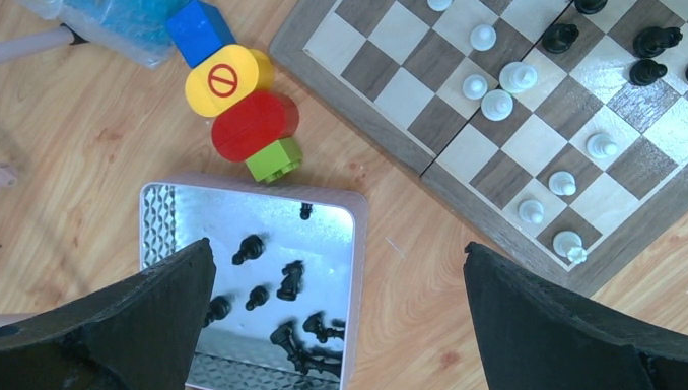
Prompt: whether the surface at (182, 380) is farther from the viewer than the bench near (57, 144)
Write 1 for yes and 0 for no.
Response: 0

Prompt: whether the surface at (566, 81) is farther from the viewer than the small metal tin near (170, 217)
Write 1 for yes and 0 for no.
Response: 0

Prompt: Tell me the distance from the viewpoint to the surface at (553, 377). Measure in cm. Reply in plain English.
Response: The camera is separated from the surface at (553, 377) by 8.8 centimeters.

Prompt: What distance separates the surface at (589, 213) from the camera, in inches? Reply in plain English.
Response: Along the camera's viewing axis, the surface at (589, 213) is 11.5 inches out.

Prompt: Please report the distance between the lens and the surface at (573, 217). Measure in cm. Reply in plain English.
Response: From the lens, the surface at (573, 217) is about 29.4 centimeters away.

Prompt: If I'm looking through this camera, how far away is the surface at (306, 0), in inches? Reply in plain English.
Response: The surface at (306, 0) sits 12.0 inches from the camera.

